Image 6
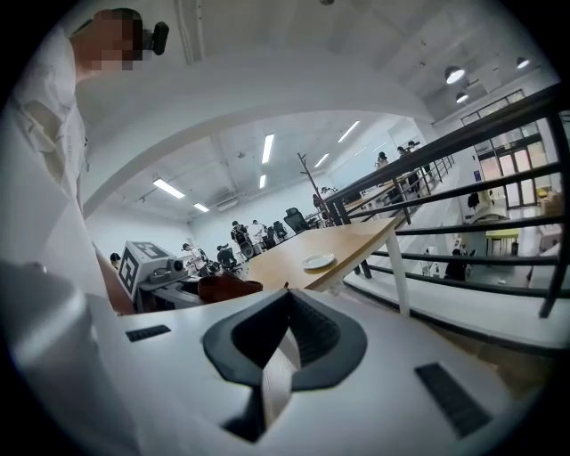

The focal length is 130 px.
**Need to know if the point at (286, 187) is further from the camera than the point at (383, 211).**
yes

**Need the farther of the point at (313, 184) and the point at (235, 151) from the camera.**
point at (235, 151)

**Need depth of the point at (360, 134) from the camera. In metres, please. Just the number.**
4.20

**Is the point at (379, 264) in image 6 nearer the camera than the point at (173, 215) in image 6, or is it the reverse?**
point at (379, 264) in image 6

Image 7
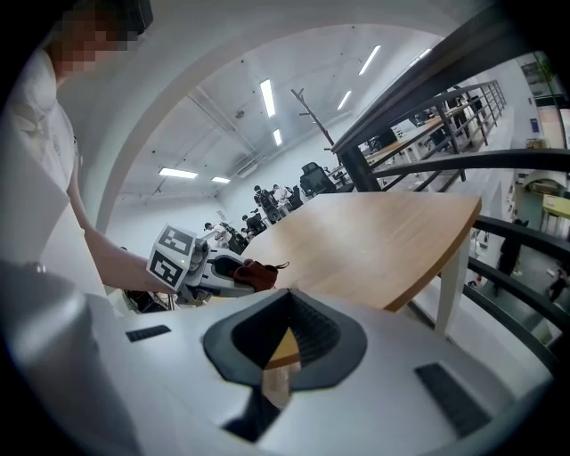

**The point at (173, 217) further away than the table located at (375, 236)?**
yes

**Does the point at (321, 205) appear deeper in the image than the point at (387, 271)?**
yes

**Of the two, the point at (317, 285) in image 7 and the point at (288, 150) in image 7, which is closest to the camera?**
point at (317, 285) in image 7

